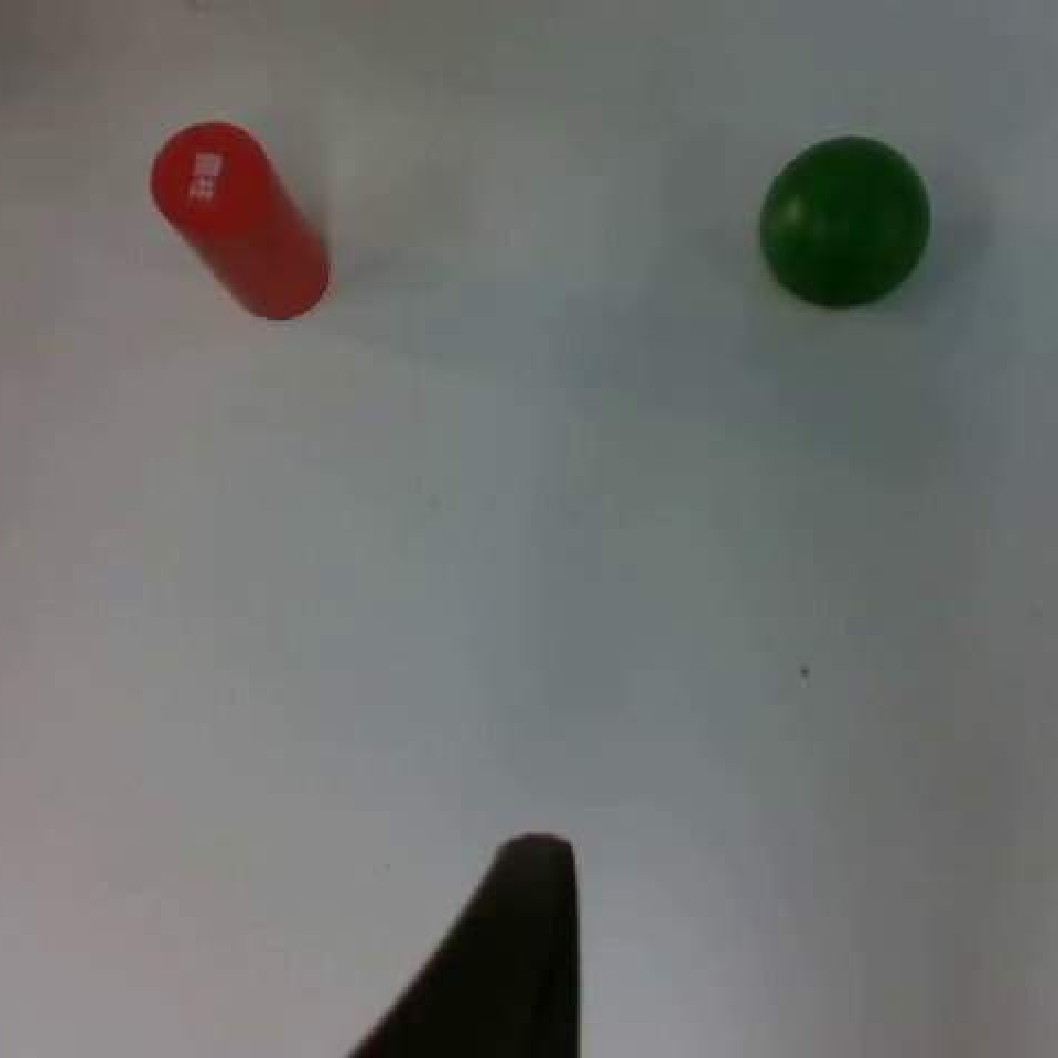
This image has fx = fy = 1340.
Question: I'd like to know the width of the green ball located at x=843, y=219. Reply in plain English.
Answer: To grasp the green ball located at x=843, y=219, the gripper must open about 4.4 cm.

Question: Now find how far the green ball located at x=843, y=219 is from the cylinder located at x=241, y=219. Reply in plain English.
Answer: The segment joining the cylinder located at x=241, y=219 and the green ball located at x=843, y=219 has a length of 15.0 cm.

Question: How wide do my fingers need to spread to hold the cylinder located at x=241, y=219? Reply in plain English.
Answer: The real-world width of the cylinder located at x=241, y=219 is close to 2.7 cm.

Question: What's the z-distance of the green ball located at x=843, y=219 from the camera? Reply in plain English.
Answer: In camera coordinates, the green ball located at x=843, y=219 has a depth of 34.6 cm.

